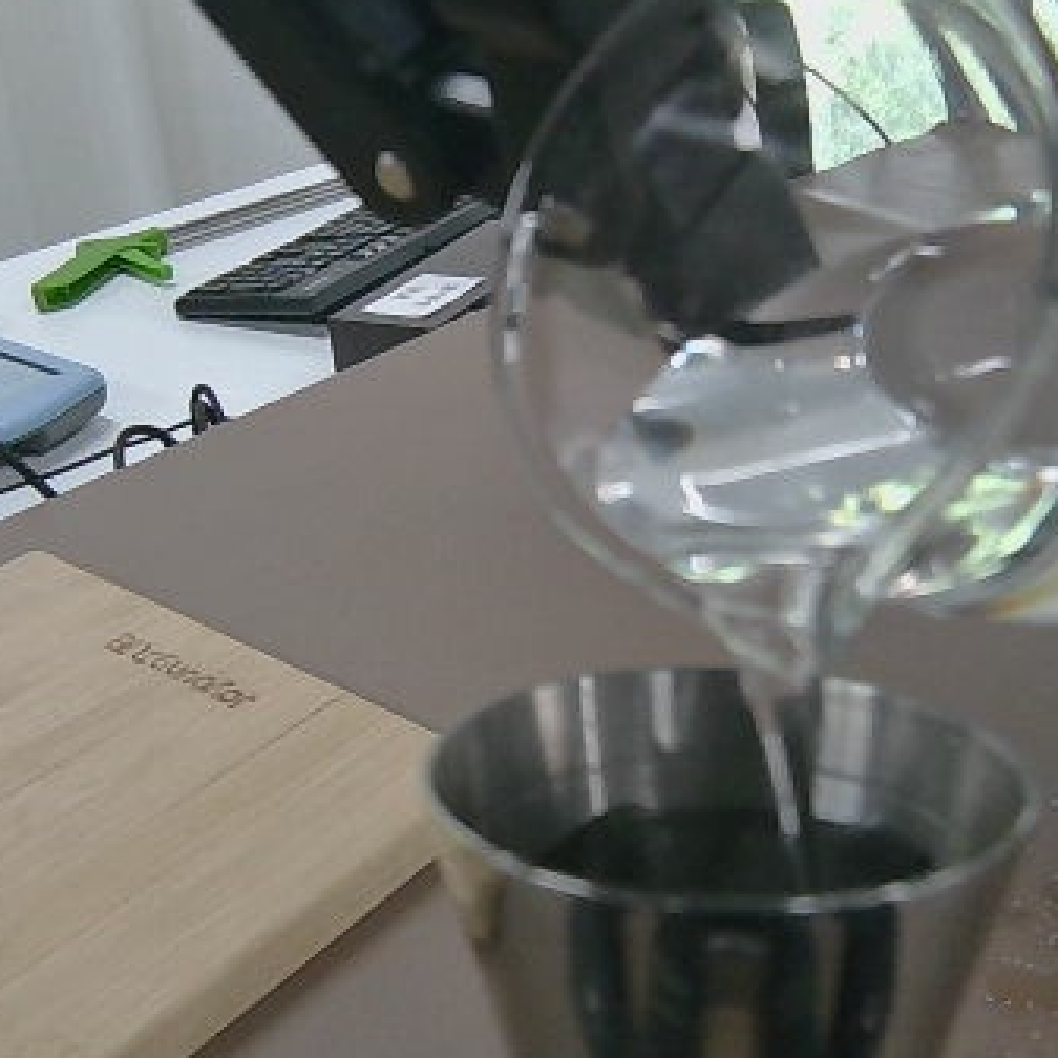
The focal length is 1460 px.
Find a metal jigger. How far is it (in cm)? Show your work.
Location: (725, 1050)
Endpoints: (477, 955), (974, 955)
Size in the image = 974 − 477 = 497 px
Physical size ≈ 3.9 cm
Depth = focal length × physical size ÷ size in the image = 1460 × 3.9 ÷ 497 = 11.5 cm
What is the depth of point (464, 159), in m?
0.15
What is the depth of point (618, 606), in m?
0.53
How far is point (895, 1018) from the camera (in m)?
0.11
